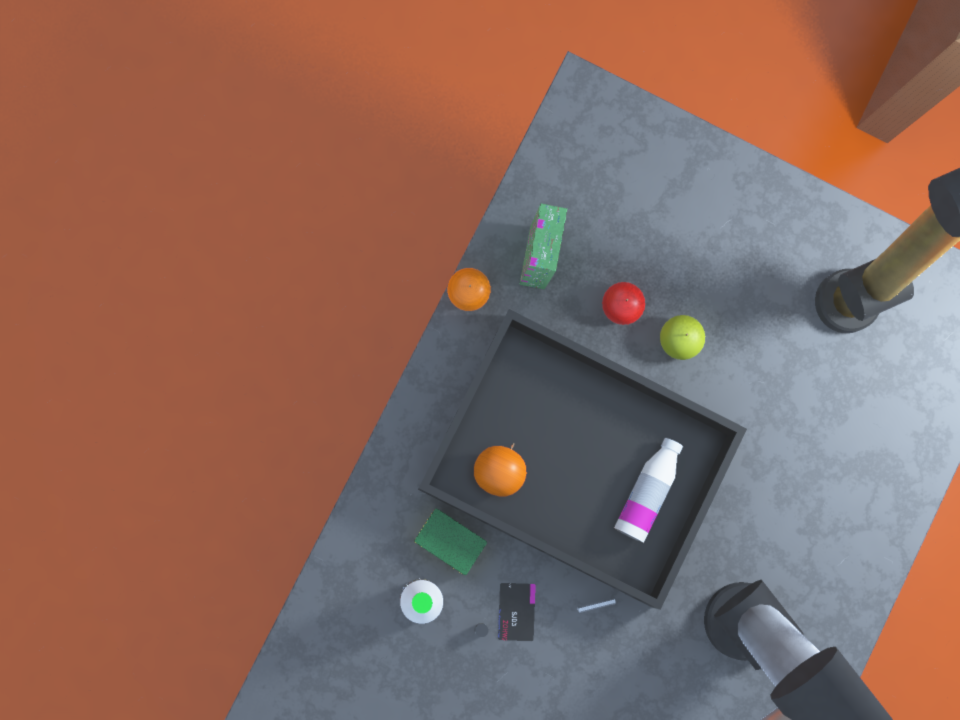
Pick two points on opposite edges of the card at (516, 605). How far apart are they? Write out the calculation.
Physical span ≈ 8.6 cm
Endpoints: (515, 640), (517, 583)
Span in pixels = √((517 - 515)² + (640 - 583)²) = 57 px
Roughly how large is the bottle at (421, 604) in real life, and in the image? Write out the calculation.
Physical span ≈ 6.2 cm
Endpoints: (421, 579), (421, 622)
Span in pixels = 622 - 579 = 43 px
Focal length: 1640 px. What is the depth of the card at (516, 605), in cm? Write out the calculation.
Distance = focal length · physical span / span in pixels = 1640 · 8.6 / 57 = 247.4 cm
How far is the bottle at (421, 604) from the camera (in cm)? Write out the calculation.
Distance = focal length · physical span / span in pixels = 1640 · 6.2 / 43 = 236.5 cm
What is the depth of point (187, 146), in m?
3.23
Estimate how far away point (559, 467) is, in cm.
251.4
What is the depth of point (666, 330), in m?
2.50
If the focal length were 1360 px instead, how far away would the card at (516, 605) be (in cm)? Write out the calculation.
Distance = focal length · physical span / span in pixels = 1360 · 8.6 / 57 = 205.2 cm
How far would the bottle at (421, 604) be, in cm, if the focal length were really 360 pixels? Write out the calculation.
Distance = focal length · physical span / span in pixels = 360 · 6.2 / 43 = 51.9 cm
